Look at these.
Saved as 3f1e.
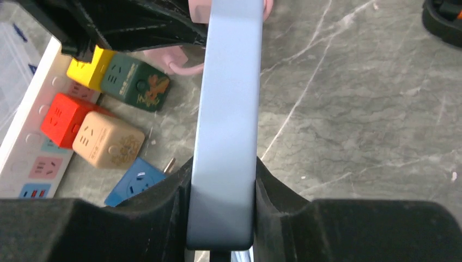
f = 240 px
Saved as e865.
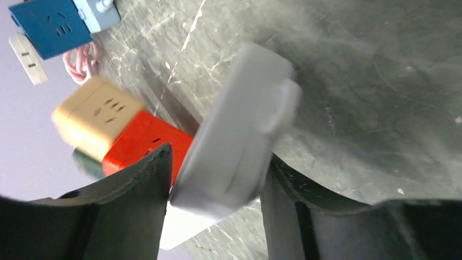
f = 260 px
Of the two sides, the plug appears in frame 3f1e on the left.
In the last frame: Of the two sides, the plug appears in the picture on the left.
